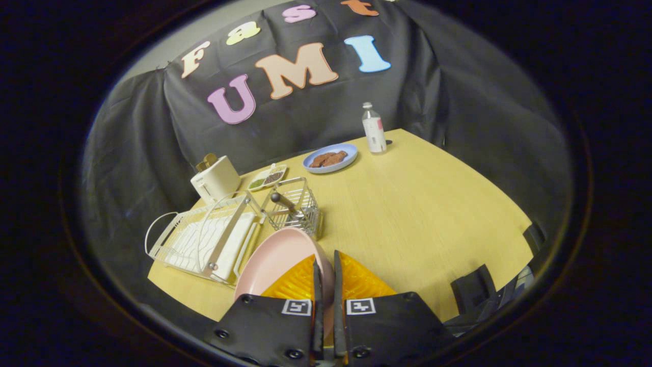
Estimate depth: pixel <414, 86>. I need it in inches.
24.2 inches
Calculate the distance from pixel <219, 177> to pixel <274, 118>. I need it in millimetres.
452 millimetres
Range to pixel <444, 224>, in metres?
0.260 metres
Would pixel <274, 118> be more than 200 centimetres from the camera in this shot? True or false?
false
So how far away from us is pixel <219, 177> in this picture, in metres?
0.560 metres
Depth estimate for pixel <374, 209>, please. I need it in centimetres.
35.7 centimetres
